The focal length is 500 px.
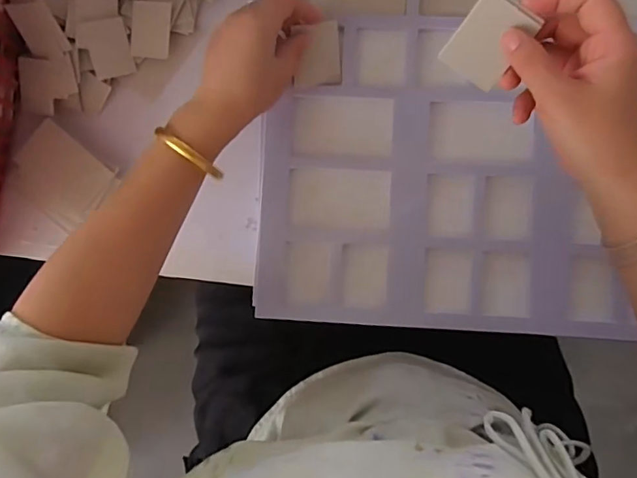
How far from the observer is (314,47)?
43.3 cm

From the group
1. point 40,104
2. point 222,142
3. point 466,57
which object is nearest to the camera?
point 466,57

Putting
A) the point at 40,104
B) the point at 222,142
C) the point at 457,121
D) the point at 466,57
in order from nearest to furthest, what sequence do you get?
1. the point at 466,57
2. the point at 222,142
3. the point at 457,121
4. the point at 40,104

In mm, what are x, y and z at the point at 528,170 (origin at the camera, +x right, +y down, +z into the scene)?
(180, -60, 431)

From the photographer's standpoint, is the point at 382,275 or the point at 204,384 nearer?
the point at 382,275

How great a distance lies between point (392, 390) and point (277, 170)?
8.35 inches

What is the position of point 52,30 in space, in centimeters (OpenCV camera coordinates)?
(-24.4, -19.2, 44.2)

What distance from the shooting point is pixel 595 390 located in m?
1.062

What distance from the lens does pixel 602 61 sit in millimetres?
298

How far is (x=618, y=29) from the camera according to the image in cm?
29.5

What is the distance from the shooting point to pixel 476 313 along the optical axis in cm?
44.7

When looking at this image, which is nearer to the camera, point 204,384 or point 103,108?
point 103,108

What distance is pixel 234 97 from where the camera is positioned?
0.370 meters

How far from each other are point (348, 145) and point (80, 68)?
0.270 m

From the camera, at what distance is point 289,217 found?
17.84 inches

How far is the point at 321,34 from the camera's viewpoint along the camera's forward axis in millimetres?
430

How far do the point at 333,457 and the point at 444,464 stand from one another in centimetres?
5.8

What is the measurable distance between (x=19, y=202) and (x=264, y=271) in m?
0.262

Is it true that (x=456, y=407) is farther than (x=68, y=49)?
No

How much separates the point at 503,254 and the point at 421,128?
132mm

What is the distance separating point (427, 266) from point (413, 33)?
0.208 metres

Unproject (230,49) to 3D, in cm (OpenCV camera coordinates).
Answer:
(-6.6, -14.3, 36.5)

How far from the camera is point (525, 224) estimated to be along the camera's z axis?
43.9 cm
